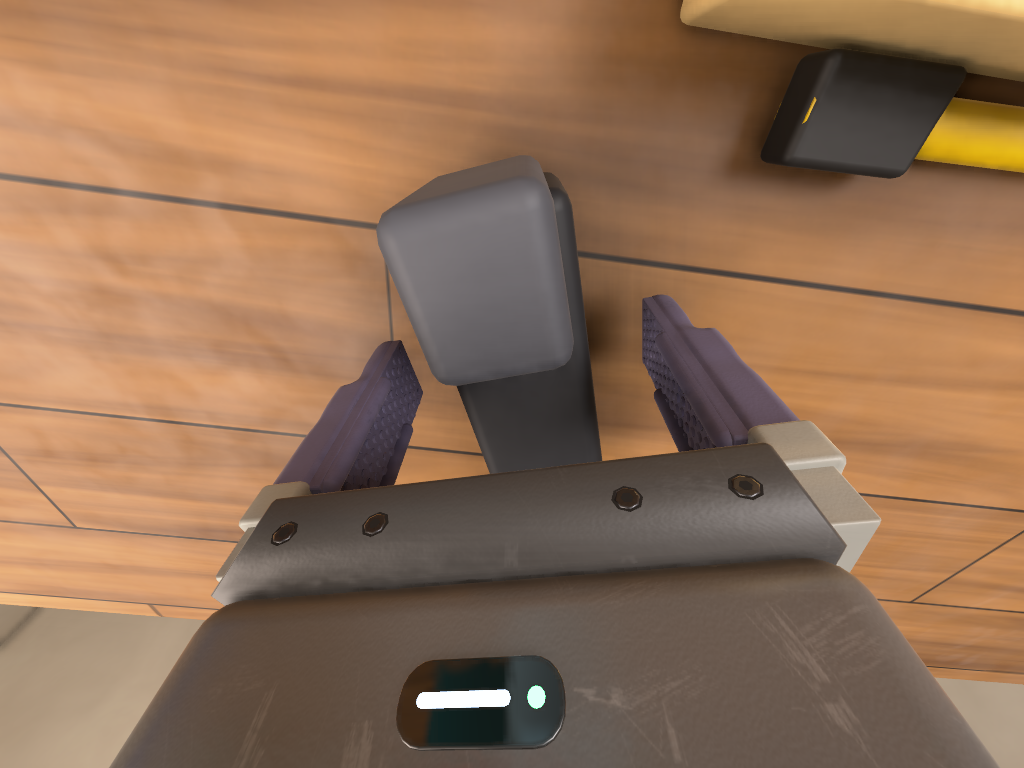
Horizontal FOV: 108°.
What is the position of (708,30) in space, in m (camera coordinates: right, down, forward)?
(0.058, -0.105, 0.110)

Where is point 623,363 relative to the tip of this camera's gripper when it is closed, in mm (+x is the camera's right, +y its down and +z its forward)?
(49, 4, 25)

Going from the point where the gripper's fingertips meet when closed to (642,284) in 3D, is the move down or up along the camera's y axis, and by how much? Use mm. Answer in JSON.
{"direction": "up", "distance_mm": 27}

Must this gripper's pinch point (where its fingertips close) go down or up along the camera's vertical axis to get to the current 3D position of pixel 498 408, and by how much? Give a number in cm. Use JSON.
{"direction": "down", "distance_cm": 2.3}

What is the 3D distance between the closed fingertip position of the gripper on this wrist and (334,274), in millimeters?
85

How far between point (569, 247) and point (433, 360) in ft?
0.17

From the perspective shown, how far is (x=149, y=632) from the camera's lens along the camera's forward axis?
1.77 m

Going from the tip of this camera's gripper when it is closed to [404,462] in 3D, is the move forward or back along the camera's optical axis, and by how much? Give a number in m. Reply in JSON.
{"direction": "forward", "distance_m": 0.070}

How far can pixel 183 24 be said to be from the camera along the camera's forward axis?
11.2 centimetres

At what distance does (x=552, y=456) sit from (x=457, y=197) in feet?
0.35

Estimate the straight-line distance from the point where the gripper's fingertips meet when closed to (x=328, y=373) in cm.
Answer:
10.2

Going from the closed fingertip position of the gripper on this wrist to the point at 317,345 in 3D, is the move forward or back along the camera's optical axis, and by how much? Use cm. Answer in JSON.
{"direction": "forward", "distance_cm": 2.4}

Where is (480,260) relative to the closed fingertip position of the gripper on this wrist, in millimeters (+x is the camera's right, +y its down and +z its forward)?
(-11, -11, -77)

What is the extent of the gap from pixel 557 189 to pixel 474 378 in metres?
0.06

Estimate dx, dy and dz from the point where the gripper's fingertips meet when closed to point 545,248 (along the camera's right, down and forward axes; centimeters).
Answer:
(0.2, -1.3, -7.8)

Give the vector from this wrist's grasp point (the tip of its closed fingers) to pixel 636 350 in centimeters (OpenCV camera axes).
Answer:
(5.4, -0.1, 2.1)

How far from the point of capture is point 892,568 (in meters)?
0.28

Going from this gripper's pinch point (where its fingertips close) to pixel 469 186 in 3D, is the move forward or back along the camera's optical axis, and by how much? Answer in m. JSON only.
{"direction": "back", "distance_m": 0.078}

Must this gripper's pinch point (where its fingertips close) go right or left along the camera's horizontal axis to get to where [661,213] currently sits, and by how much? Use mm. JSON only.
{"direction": "right", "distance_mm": 52}

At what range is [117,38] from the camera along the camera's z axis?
115 millimetres
